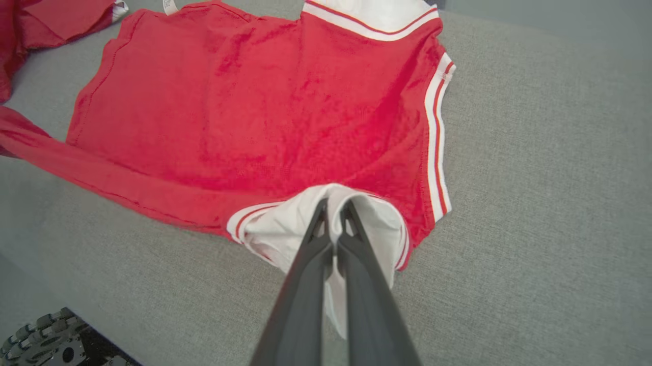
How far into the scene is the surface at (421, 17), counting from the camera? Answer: 0.255 metres
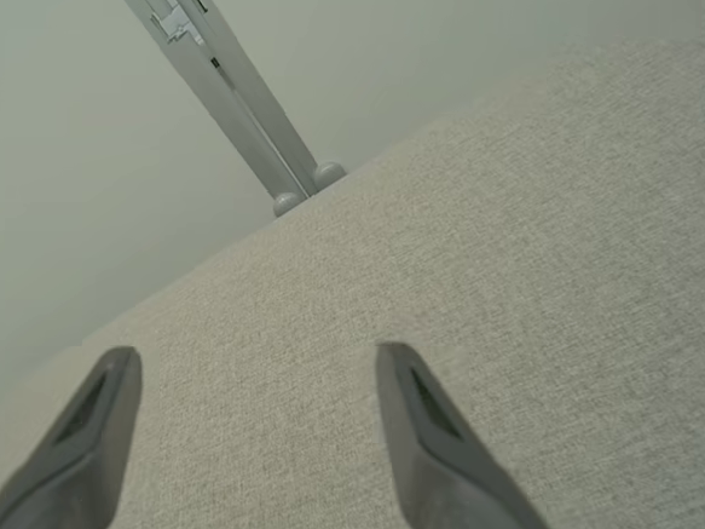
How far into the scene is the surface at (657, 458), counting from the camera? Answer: 0.181 metres
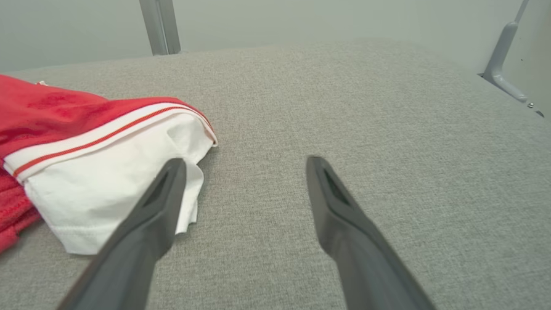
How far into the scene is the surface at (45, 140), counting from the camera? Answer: 0.177 metres
